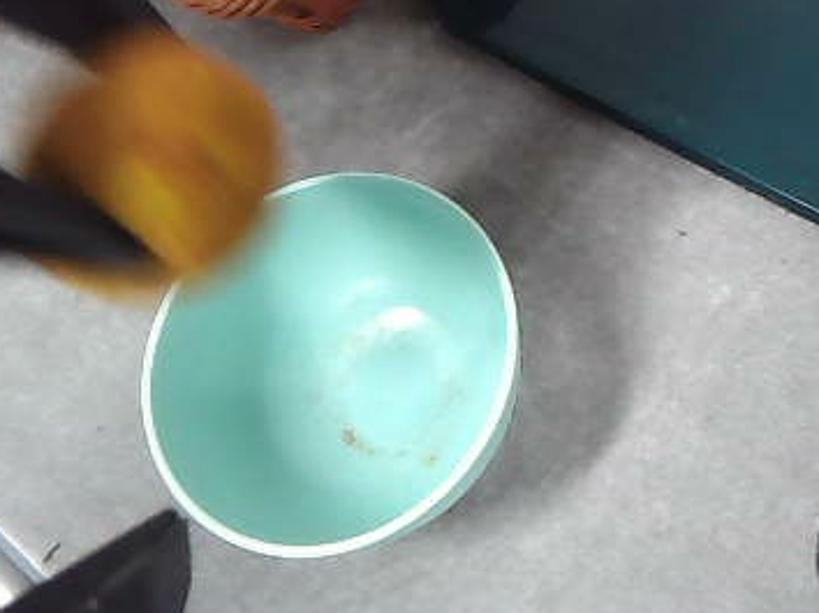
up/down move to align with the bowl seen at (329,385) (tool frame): Down 9 cm.
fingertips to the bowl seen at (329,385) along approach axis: 22 cm.
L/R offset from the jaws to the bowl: Left 6 cm.
